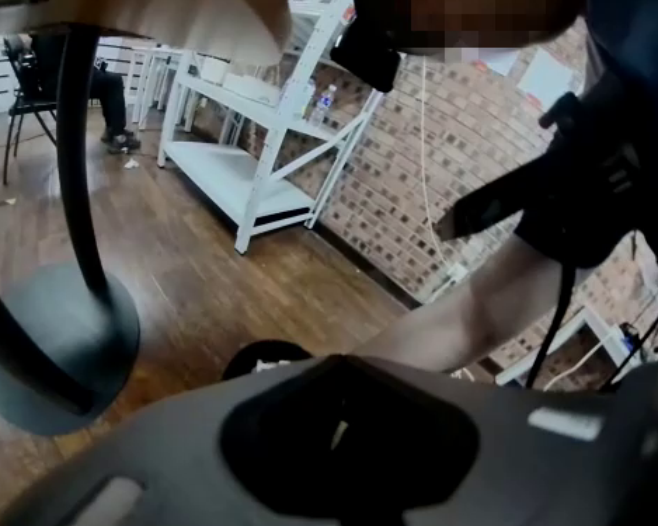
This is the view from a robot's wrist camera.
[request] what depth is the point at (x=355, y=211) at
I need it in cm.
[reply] 120.4 centimetres.
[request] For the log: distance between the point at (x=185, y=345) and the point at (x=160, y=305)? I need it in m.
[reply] 0.172 metres.
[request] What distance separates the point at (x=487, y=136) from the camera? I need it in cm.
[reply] 74.7 centimetres.
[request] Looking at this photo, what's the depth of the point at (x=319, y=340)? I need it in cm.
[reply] 79.5 centimetres.
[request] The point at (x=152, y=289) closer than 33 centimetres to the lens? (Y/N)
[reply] N.
